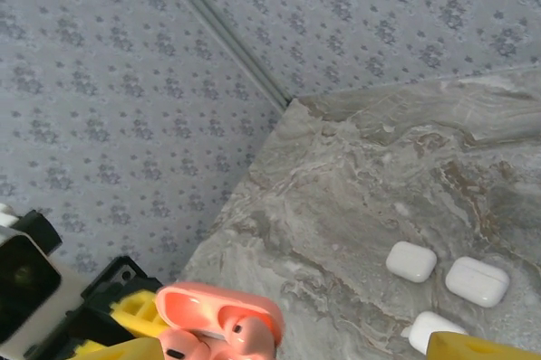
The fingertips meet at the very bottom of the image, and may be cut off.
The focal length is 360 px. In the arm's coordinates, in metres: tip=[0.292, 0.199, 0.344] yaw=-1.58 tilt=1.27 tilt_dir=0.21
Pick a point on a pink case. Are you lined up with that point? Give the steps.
Pink case: pixel (200, 307)
Where the gripper would land if it went straight down: below the image
Gap right in the image ≈ -0.054 m
Gap up in the image ≈ 0.037 m
Image right, in the arm's axes = (cos(yaw), sin(yaw)) = (cos(-1.58), sin(-1.58)) = (-0.009, -1.000)
Image up, in the arm's axes = (-sin(yaw), cos(yaw)) = (1.000, -0.009)
Move = gap right × image right + gap up × image up = -0.054 × (-0.009, -1.000) + 0.037 × (1.000, -0.009) = (0.037, 0.054) m
Goal = tip + move = (0.292, 0.199) + (0.037, 0.054) = (0.329, 0.253) m
Length of the move = √(0.037² + 0.054²) = 0.065 m
Lined up (within 0.02 m)? 0.065 ≥ 0.02, so no
